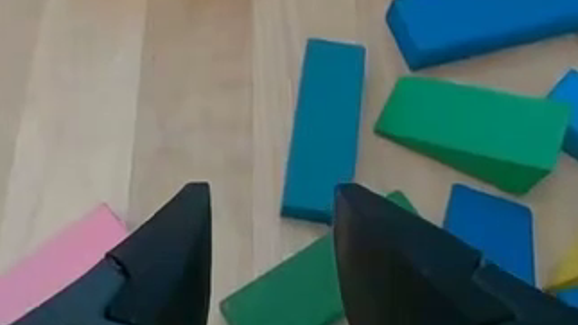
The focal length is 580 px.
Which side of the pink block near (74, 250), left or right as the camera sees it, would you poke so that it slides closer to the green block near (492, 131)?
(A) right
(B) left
(B) left
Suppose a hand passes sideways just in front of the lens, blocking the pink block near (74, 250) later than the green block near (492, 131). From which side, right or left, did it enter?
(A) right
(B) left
(A) right
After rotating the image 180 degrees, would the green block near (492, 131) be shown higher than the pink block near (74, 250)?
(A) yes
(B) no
(B) no
